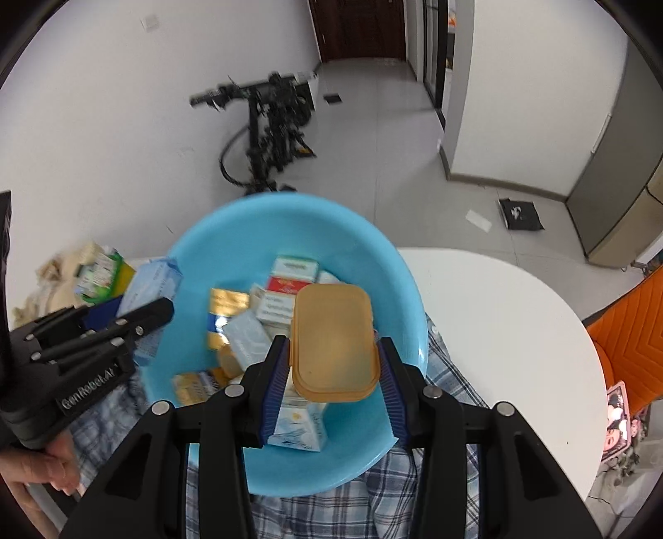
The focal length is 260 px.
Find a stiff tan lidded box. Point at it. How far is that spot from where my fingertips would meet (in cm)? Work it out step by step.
Where the fingertips would meet: at (332, 348), depth ≈ 12.9 cm
Stiff tan lidded box: at (333, 339), depth ≈ 11.6 cm
Ahead = object depth − fingertip depth = 11.6 − 12.9 = -1.3 cm
Right of the fingertips ≈ 0.0 cm
Down from the fingertips ≈ -0.8 cm
Total distance = √(ahead² + right² + down²) = √((-1.3)² + 0.0² + (-0.8)²) = 1.5 cm
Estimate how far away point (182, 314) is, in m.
0.282
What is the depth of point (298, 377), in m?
0.105
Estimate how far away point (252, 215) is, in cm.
26.9
